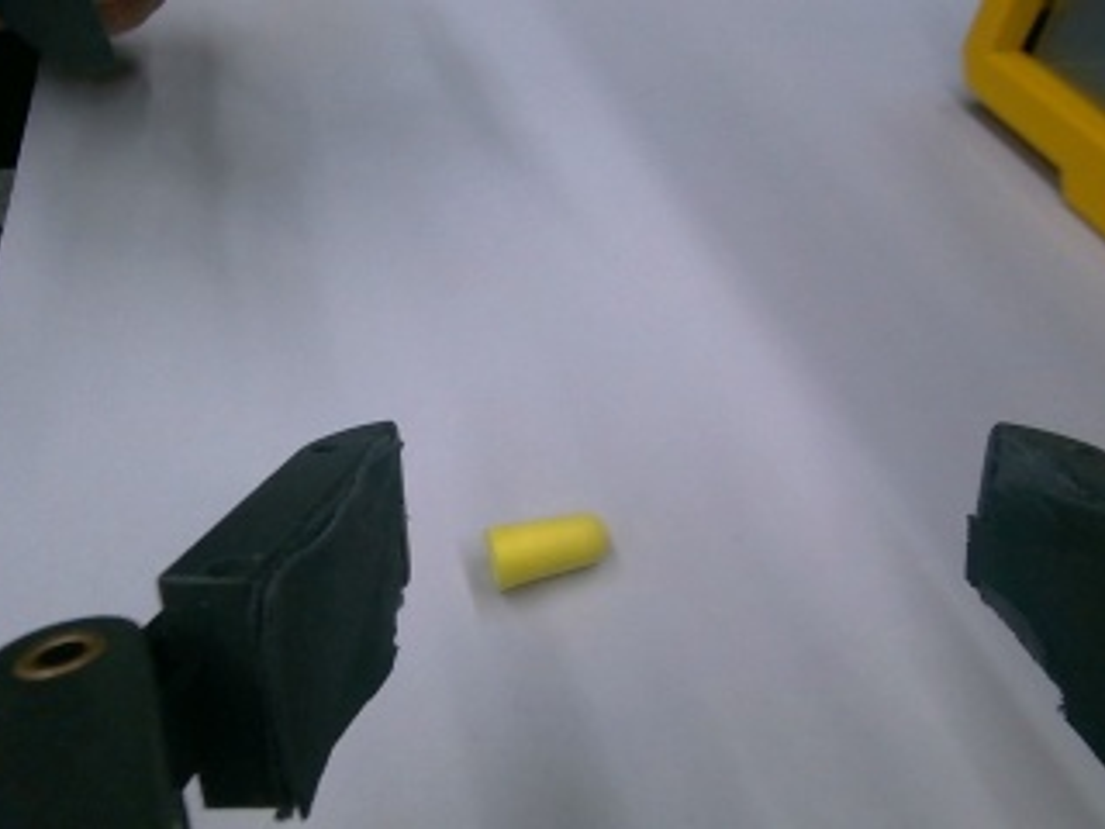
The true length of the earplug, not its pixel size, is 1.0 inches.
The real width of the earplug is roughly 0.5 inches.
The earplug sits 5.7 inches from the camera.
